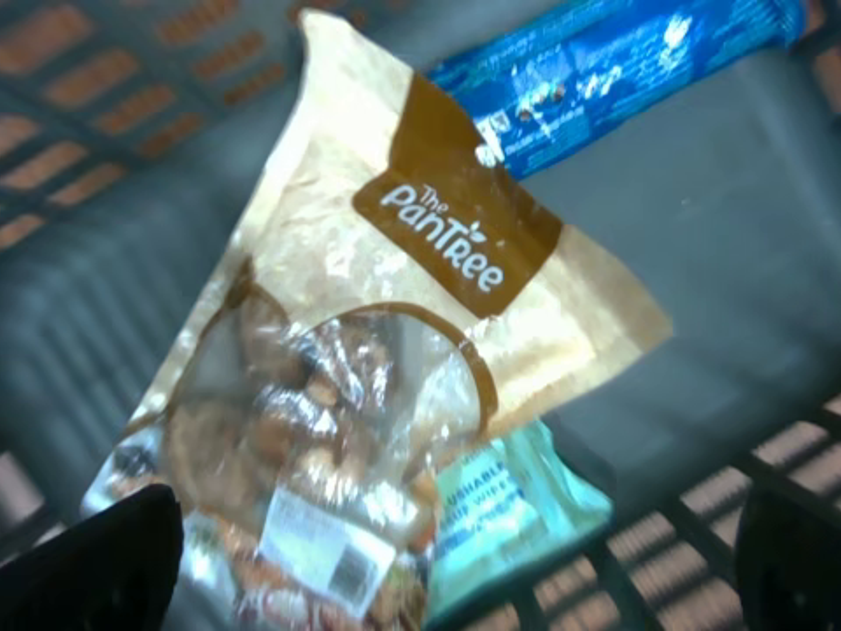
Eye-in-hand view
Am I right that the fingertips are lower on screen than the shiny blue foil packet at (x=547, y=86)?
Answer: yes
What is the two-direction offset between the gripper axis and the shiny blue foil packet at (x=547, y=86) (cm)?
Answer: right 3.6 centimeters / up 5.7 centimeters
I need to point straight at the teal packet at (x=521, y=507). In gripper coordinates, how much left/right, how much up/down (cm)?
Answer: right 2.9 centimeters / down 9.8 centimeters
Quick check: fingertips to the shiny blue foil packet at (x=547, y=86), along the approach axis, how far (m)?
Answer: 0.154 meters
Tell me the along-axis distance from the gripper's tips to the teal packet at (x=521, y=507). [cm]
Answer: 10.2 centimeters
